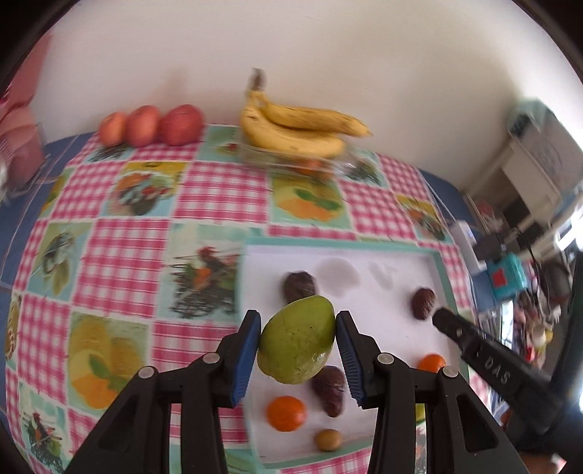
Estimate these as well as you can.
1. To grasp the green fruit located at (297, 339), what opening width is needed?
(1) 101 mm
(2) 61 mm
(3) 37 mm
(3) 37 mm
2. How far does the camera sit from the orange?
(1) 156 mm
(2) 76 mm
(1) 156 mm
3. Camera distance of the checked tablecloth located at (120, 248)?
(1) 57 mm
(2) 211 mm
(3) 110 mm
(2) 211 mm
